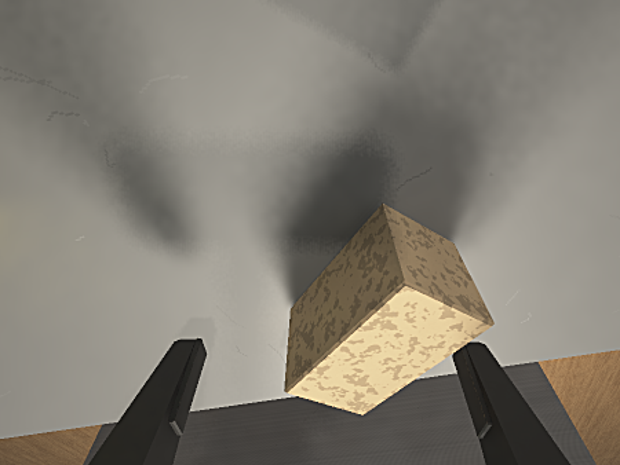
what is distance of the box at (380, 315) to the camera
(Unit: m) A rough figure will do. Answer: 0.09 metres
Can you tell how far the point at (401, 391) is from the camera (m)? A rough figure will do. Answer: 0.47 metres
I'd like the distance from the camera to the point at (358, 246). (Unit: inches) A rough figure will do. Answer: 4 inches
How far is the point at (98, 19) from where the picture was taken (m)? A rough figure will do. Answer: 0.08 metres
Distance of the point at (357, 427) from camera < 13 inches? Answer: no
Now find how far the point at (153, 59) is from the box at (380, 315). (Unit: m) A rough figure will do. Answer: 0.09 metres
